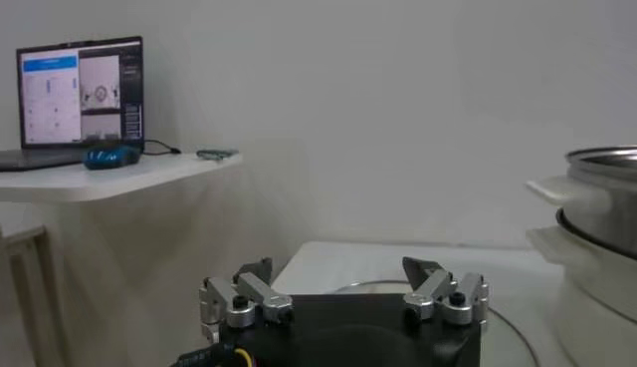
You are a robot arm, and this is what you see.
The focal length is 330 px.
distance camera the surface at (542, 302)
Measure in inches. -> around 18.4 in
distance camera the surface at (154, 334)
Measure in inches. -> around 36.7 in
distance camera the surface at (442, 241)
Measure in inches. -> around 27.2 in
